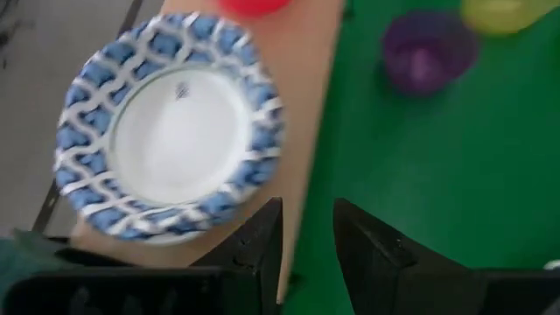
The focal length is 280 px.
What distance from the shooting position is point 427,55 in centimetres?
39.7

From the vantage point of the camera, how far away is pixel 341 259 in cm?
9.3

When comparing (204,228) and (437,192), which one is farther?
(437,192)

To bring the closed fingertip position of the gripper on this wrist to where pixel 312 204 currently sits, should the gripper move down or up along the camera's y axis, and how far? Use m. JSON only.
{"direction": "down", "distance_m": 0.039}

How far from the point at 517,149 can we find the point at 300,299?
331 mm

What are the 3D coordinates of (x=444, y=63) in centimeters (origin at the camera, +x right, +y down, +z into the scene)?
(22.0, -13.1, 38.0)

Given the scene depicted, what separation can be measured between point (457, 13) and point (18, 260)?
0.57 metres

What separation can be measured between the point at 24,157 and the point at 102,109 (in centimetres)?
162.8

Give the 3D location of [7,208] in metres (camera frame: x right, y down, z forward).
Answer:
(-1.315, 0.231, 1.341)

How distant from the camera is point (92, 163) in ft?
0.76

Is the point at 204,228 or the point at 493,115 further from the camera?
the point at 493,115

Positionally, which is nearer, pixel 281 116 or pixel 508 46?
pixel 281 116

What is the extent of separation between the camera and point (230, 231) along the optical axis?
9.08 inches

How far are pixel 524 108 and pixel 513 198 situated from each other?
0.395 feet

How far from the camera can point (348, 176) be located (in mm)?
377

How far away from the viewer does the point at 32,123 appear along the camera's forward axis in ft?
4.75

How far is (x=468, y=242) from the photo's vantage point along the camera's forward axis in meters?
0.34

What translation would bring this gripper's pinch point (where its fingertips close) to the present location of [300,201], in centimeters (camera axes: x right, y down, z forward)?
(0.4, 1.4, 11.6)

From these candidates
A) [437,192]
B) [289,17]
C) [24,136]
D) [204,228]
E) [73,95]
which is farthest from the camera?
[24,136]

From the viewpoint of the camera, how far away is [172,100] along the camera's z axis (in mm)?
255

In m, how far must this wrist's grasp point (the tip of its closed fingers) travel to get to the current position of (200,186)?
0.14

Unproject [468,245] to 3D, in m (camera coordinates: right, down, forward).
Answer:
(0.222, 0.101, 0.335)

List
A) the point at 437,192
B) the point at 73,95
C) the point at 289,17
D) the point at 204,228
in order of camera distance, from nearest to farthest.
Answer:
the point at 204,228
the point at 73,95
the point at 289,17
the point at 437,192

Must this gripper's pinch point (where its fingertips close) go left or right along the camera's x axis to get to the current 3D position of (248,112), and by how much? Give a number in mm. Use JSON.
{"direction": "left", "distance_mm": 36}

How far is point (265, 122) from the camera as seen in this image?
191mm

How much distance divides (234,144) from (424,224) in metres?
0.26

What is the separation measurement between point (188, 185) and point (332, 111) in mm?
245
